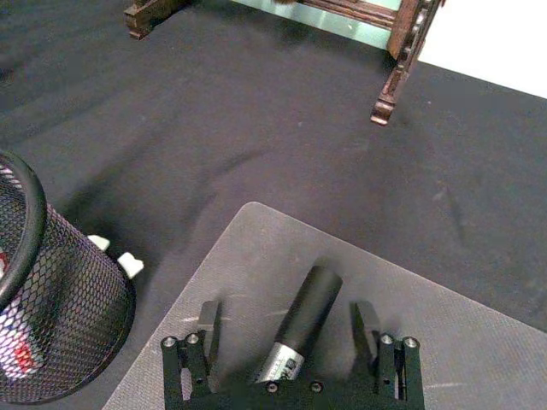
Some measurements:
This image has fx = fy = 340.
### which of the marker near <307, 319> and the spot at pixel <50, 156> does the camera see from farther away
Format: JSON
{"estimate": "spot at pixel <50, 156>"}

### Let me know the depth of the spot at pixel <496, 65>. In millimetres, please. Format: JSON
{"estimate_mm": 283}

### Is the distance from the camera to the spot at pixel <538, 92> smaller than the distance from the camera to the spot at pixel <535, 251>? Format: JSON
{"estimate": false}

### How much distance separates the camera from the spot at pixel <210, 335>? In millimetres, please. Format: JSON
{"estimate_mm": 144}

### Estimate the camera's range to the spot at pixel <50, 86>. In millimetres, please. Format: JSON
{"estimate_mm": 290}

